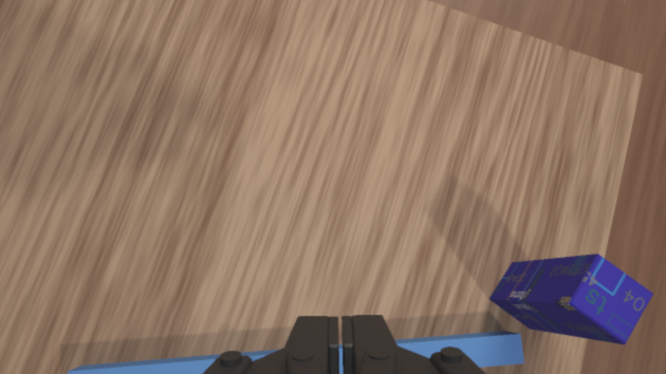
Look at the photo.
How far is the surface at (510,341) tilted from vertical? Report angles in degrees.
90
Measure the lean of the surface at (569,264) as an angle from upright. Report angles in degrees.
0
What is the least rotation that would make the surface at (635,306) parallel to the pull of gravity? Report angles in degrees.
90
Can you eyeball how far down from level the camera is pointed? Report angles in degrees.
79
